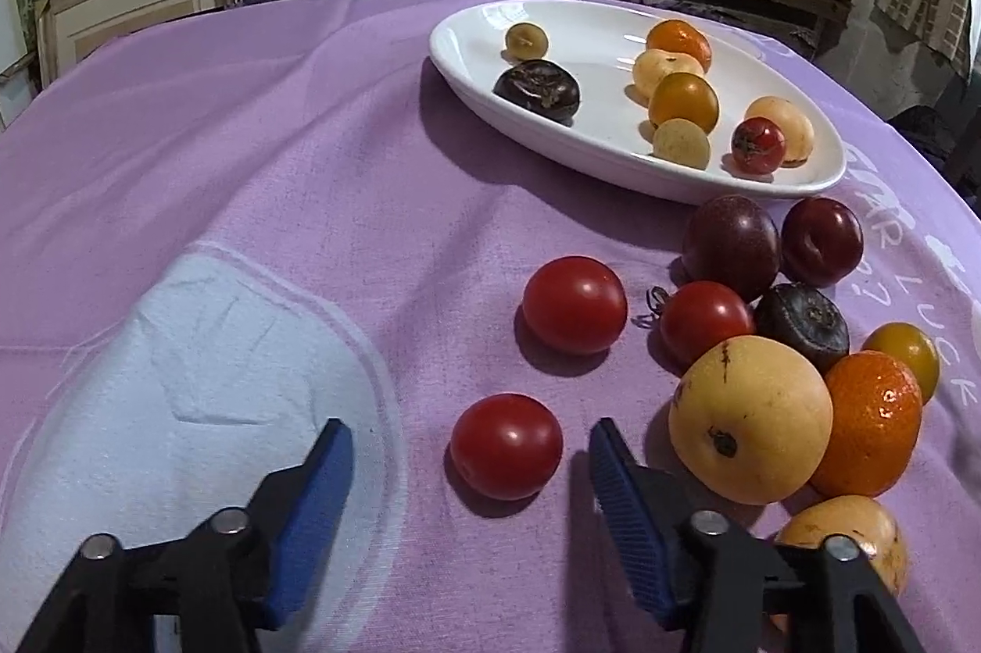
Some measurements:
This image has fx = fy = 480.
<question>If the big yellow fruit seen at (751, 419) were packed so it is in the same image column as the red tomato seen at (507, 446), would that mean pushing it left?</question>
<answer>yes</answer>
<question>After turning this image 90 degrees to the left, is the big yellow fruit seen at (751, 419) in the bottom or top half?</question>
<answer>top</answer>
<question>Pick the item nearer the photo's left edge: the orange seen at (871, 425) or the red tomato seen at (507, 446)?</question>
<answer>the red tomato</answer>
